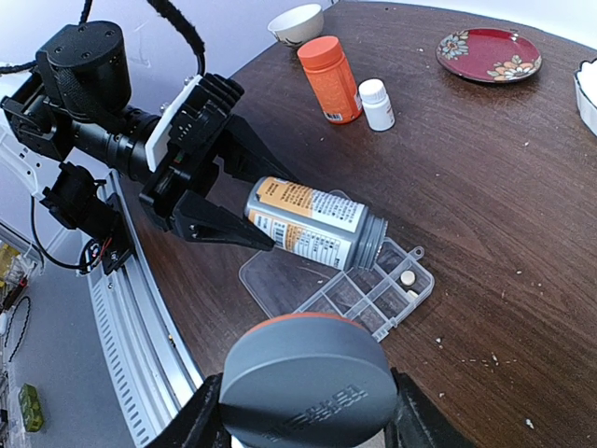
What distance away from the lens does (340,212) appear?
21.9 cm

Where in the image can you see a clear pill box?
[373, 294]

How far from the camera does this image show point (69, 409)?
1.047 feet

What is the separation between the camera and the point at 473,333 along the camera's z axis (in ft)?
0.70

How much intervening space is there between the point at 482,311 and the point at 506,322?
0.91 inches

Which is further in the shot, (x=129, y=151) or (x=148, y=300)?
(x=148, y=300)

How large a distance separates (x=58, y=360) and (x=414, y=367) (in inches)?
20.93

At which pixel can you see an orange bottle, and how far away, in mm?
(330,79), 345 mm

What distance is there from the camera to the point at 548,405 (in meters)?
0.16

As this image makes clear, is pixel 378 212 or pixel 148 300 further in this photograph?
pixel 148 300

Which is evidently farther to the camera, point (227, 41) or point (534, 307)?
point (227, 41)

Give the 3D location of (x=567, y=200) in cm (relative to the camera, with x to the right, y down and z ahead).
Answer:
(25.4, -2.1, 23.0)

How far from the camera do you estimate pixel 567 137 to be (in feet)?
0.85

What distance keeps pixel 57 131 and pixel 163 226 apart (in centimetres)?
13.4

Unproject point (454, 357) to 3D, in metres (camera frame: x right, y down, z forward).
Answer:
(0.118, 0.105, 0.211)

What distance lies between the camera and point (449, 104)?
0.35 meters

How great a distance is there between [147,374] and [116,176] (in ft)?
1.53

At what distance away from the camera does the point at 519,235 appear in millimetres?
237

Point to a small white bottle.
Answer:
(376, 105)

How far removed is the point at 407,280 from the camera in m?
0.26
